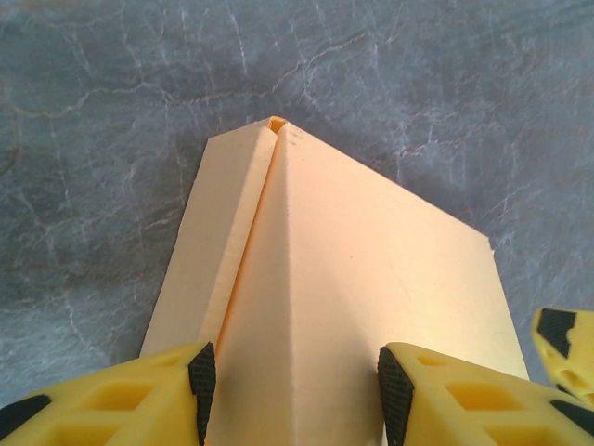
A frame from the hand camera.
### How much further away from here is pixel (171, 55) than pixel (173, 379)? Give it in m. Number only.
0.057

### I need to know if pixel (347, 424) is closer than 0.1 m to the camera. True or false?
true

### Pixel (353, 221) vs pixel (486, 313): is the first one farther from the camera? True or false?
false

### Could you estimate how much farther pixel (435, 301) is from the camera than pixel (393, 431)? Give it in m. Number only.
0.047

